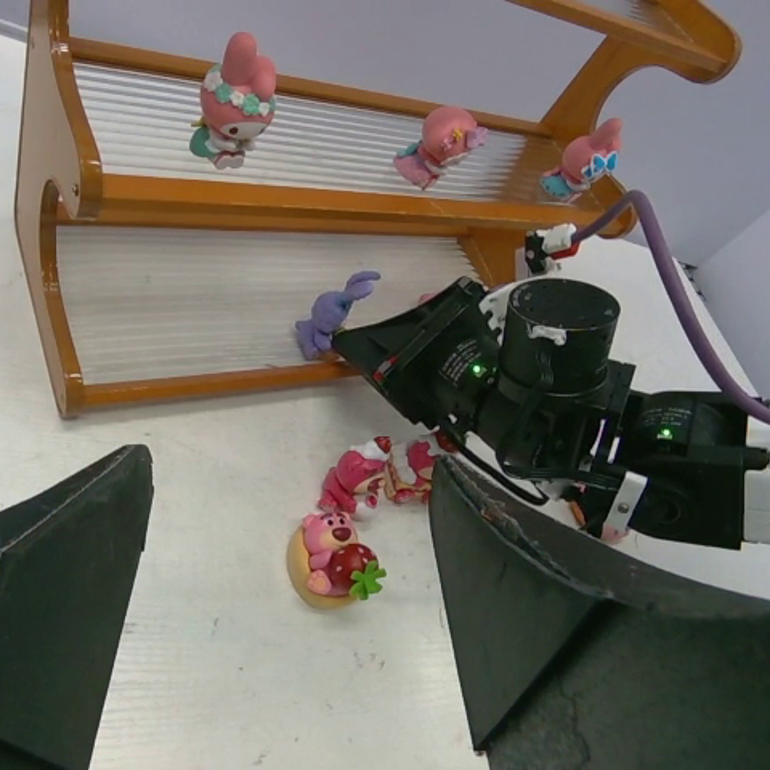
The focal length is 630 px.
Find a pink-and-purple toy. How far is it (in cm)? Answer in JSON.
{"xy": [236, 97], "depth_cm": 33.8}
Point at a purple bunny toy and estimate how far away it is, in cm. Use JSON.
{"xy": [329, 313], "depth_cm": 50.6}
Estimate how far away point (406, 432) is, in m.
0.536
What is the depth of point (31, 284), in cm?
44.3
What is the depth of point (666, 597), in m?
0.066
